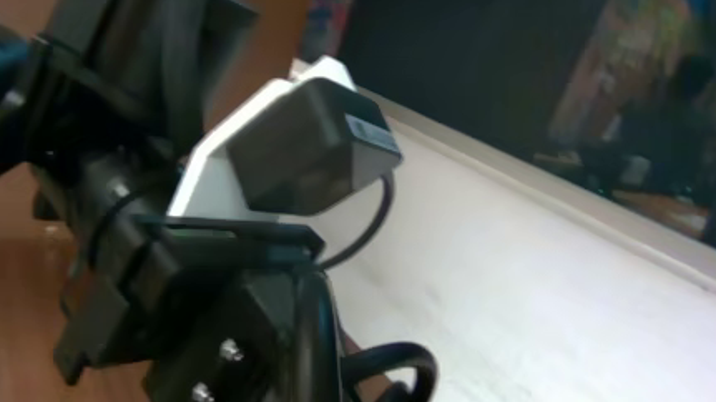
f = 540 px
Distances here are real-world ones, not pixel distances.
[request] how far away is pixel x=585, y=343 from pixel x=201, y=4
[reply] around 0.58 m
[request] Is it pixel x=650, y=40 or pixel x=585, y=343 that's closer to the camera?
[reply] pixel x=585, y=343
[request] I'd like the distance from the camera to pixel x=117, y=180.
[reply] around 0.20 m
[request] Looking at this photo, what's the depth of pixel x=98, y=399?
[reply] around 0.64 m
[request] Tell me the distance between the camera and pixel x=30, y=304.
[reply] around 0.76 m
[request] Which is the more faraway one, pixel x=359, y=50 or pixel x=201, y=4?
[reply] pixel x=359, y=50
